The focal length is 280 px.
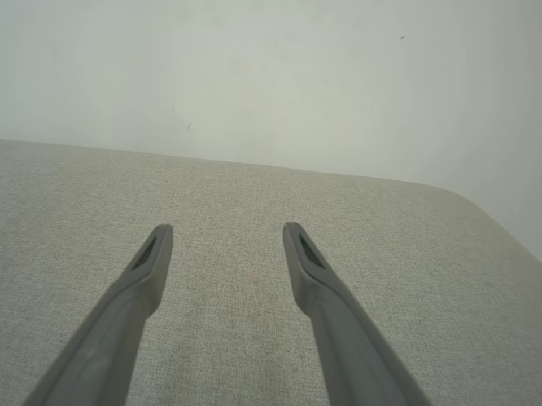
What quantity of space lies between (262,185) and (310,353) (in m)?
0.232

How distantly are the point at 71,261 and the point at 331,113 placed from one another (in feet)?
1.720

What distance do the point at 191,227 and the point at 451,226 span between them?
0.318 m

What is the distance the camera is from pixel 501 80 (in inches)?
22.19

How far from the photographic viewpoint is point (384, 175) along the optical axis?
0.648 metres

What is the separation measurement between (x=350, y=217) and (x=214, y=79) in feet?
1.286

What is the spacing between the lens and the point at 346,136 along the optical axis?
0.607m

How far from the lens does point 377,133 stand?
60.6cm

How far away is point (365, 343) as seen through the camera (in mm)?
63

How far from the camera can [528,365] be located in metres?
0.209

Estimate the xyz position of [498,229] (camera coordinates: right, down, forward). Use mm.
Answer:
(301, 36, 391)

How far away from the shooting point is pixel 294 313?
8.21 inches

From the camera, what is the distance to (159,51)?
52.1 centimetres

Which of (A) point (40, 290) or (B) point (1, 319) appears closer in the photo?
(B) point (1, 319)

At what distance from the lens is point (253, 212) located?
31.0 cm

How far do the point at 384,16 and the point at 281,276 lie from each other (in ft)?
1.663

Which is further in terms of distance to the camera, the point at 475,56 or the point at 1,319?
the point at 475,56

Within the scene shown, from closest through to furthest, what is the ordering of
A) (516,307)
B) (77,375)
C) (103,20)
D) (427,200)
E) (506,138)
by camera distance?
(77,375), (516,307), (427,200), (103,20), (506,138)

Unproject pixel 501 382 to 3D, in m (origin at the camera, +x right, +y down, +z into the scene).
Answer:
(0.161, 0.125, 0.194)

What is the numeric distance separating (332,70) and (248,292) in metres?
0.479

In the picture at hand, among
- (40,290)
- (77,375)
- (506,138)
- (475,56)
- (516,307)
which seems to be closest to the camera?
(77,375)

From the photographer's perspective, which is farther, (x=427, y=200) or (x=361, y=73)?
(x=361, y=73)

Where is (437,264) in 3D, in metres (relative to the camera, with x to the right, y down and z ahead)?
(0.165, 0.062, 0.289)
